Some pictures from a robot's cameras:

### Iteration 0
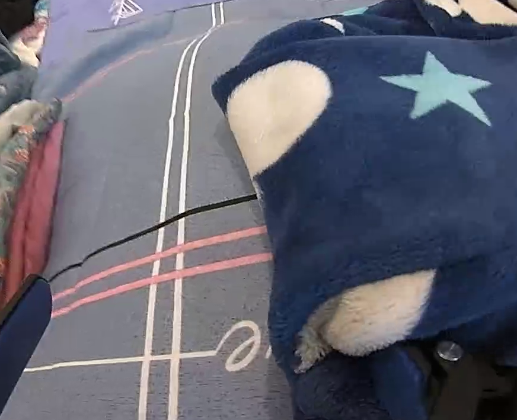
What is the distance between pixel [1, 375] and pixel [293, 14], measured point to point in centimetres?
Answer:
49.9 centimetres.
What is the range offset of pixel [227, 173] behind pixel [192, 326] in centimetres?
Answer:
5.1 centimetres.

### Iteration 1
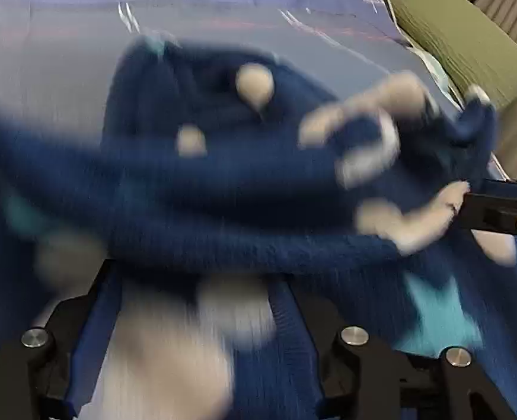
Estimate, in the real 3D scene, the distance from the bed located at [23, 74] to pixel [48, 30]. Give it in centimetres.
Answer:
12.8 centimetres.
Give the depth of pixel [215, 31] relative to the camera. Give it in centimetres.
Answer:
45.8 centimetres.
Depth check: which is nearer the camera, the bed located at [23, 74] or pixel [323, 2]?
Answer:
The bed located at [23, 74].
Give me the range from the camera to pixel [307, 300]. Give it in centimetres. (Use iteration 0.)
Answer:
9.3 centimetres.

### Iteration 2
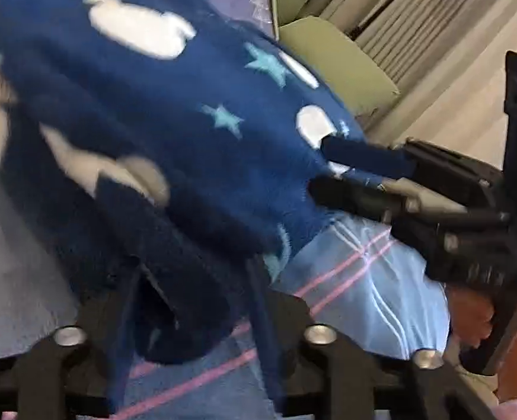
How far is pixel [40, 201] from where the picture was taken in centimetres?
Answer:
11.6 centimetres.
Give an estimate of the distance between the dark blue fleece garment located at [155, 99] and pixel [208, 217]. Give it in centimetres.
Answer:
5.5 centimetres.
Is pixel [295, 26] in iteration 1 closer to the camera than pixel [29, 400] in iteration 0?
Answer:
No.
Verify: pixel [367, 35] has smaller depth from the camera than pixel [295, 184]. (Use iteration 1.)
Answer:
No.

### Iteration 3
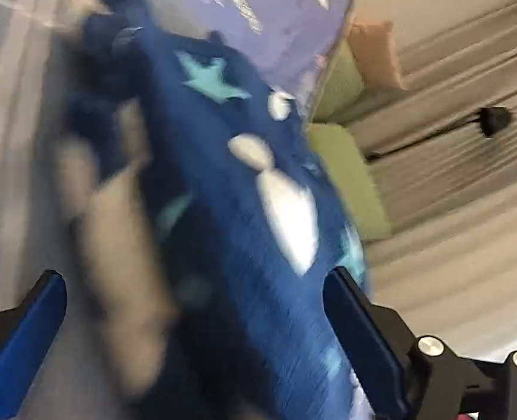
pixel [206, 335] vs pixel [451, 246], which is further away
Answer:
Pixel [451, 246].
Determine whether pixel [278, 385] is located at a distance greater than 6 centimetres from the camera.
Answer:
Yes.
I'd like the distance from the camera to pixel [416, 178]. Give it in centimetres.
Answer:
147.3 centimetres.

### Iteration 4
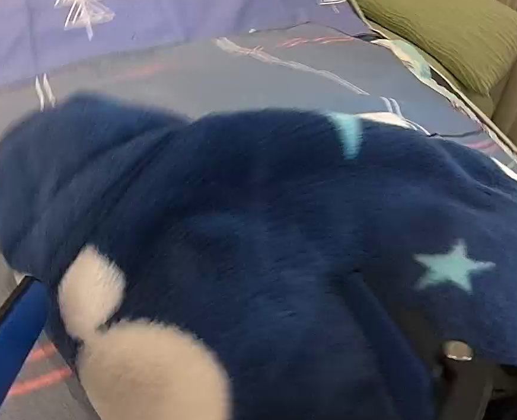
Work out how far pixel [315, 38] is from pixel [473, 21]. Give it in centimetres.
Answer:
53.8 centimetres.
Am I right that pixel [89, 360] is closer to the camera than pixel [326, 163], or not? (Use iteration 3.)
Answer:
Yes.
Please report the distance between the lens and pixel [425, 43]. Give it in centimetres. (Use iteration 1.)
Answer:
96.6 centimetres.
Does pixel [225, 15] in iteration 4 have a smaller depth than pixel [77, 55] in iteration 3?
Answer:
No.
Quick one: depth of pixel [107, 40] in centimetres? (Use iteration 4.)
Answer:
49.3 centimetres.
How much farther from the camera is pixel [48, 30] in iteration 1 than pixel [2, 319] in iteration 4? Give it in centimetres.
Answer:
26.2 centimetres.
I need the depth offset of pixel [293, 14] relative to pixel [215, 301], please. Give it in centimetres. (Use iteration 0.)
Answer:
29.9 centimetres.
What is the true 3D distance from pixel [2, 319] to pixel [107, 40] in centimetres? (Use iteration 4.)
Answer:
53.9 centimetres.
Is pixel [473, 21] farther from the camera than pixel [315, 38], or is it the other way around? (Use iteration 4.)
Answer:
Pixel [473, 21].
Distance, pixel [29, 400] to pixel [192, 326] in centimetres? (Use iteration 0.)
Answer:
11.4 centimetres.
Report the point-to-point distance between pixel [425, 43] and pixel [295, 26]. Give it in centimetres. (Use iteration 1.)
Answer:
64.8 centimetres.
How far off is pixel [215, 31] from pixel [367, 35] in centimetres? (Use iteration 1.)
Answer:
35.4 centimetres.
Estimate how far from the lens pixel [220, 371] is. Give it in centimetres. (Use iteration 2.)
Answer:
13.1 centimetres.
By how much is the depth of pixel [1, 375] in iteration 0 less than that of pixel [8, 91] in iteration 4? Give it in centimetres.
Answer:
31.7 centimetres.
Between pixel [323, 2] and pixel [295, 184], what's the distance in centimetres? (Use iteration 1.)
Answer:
75.3 centimetres.
